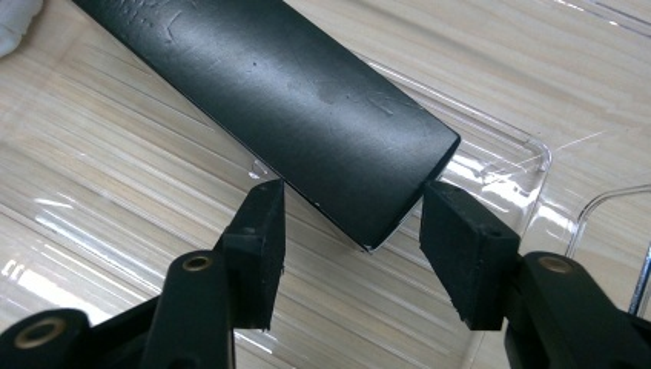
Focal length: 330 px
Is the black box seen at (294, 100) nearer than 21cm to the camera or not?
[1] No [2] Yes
2

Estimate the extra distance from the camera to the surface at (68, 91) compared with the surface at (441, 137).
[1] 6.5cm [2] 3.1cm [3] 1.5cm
1

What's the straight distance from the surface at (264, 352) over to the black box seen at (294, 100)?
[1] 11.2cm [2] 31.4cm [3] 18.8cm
1

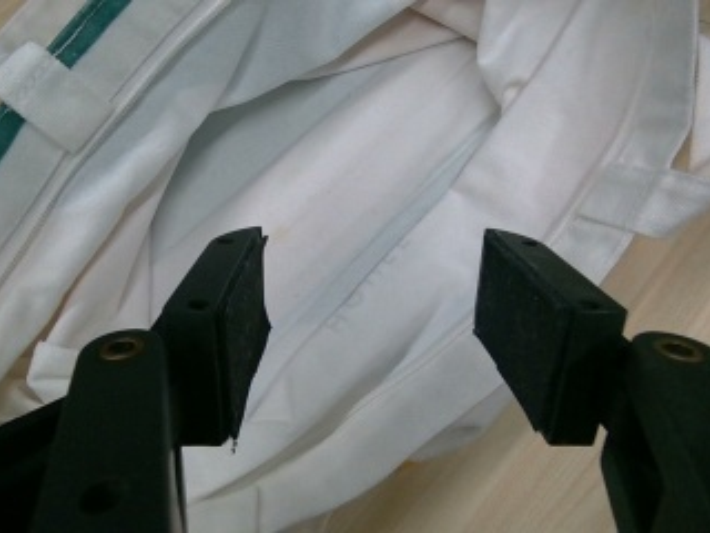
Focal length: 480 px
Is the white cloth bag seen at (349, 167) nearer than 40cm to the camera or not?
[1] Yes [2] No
1

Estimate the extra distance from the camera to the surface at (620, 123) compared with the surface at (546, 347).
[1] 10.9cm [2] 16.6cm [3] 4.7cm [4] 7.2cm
1

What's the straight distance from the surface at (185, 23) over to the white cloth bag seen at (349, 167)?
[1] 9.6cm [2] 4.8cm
1

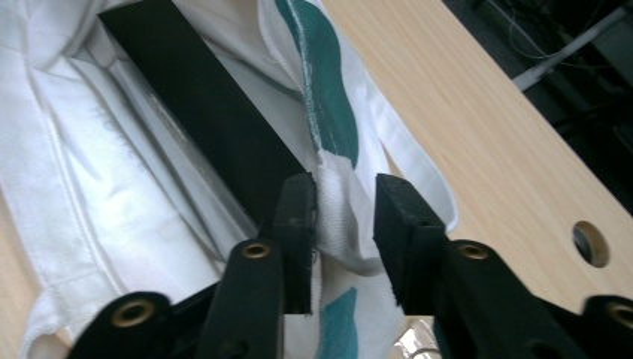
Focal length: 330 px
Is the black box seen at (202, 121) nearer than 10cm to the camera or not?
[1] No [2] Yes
1

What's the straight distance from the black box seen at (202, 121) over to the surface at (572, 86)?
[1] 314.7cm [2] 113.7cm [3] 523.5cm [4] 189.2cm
4

